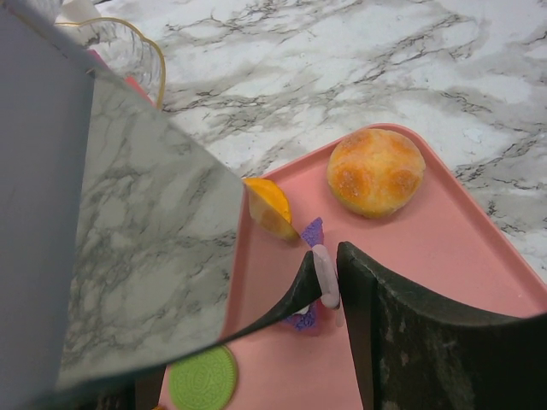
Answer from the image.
[request] If you numbered the orange cake at pixel (276, 198) and the bun at pixel (376, 171) from right to left, which would get number 1: the orange cake at pixel (276, 198) or the bun at pixel (376, 171)?
[reply] the bun
[request] Mirror the photo across its vertical centre line. From the bun at pixel (376, 171), which way is the orange cake at pixel (276, 198) now, left or right?
[reply] right
[request] Sorting the green macaron at pixel (201, 377) and the orange cake at pixel (276, 198) by pixel row counted from the top, largest first, which ends up first in the list: the orange cake at pixel (276, 198) or the green macaron at pixel (201, 377)?
[reply] the green macaron
[request] Looking through the wrist camera, on which side of the gripper would you find the green macaron at pixel (201, 377): right or left?
[reply] left
